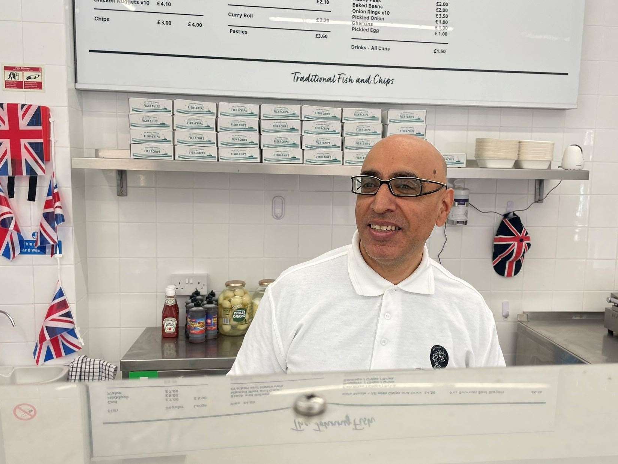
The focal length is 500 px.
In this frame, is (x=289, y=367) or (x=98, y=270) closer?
(x=289, y=367)

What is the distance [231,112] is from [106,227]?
865mm

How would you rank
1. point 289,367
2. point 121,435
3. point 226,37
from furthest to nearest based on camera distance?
1. point 226,37
2. point 289,367
3. point 121,435

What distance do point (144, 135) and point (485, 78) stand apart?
1650 millimetres

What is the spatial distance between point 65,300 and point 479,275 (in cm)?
206

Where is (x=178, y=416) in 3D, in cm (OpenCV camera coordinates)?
(-14, 19, 52)

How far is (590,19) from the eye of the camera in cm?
258

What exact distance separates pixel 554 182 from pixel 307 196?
4.34 feet

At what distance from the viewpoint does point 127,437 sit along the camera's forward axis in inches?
20.1

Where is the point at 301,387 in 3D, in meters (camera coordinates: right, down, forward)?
(-0.01, 0.17, 0.54)

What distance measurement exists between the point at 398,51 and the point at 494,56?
0.48 m

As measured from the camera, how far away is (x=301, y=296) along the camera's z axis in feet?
4.27

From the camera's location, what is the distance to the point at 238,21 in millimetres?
2300

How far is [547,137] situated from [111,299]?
240 cm

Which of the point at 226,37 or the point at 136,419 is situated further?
the point at 226,37

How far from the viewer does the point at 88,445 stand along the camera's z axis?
51cm

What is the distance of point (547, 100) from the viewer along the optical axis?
2.51m

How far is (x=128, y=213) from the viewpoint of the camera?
8.00ft

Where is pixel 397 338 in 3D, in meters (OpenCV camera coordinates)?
(0.22, 0.27, 1.24)

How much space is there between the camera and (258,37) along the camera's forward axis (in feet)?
7.60

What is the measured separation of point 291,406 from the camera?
1.74 feet

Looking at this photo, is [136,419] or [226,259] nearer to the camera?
[136,419]

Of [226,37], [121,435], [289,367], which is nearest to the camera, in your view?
[121,435]
